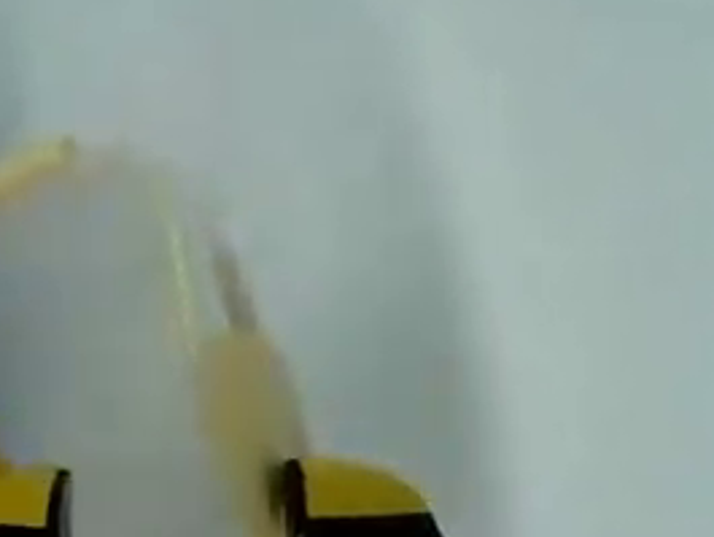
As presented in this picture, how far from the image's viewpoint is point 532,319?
198mm

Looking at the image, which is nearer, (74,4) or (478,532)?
(478,532)

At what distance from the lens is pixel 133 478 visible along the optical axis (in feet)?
0.61

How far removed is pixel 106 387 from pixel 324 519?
0.424 feet

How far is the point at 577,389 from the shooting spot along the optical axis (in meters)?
0.20

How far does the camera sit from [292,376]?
0.19 meters

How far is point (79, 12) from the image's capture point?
20.9cm

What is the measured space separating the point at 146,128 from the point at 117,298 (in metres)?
0.07

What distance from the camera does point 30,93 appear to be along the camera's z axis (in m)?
0.20

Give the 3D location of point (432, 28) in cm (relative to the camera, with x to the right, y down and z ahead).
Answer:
(3.4, -9.1, 21.2)

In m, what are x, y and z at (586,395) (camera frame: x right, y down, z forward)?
(0.087, 0.047, 0.196)

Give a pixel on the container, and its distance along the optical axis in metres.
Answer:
(68,368), 0.190 metres

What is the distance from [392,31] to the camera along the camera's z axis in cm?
21.1

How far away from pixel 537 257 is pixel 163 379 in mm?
140

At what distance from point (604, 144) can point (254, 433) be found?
16.7cm

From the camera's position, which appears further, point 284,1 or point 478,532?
point 284,1

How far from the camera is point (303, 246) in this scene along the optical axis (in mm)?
199
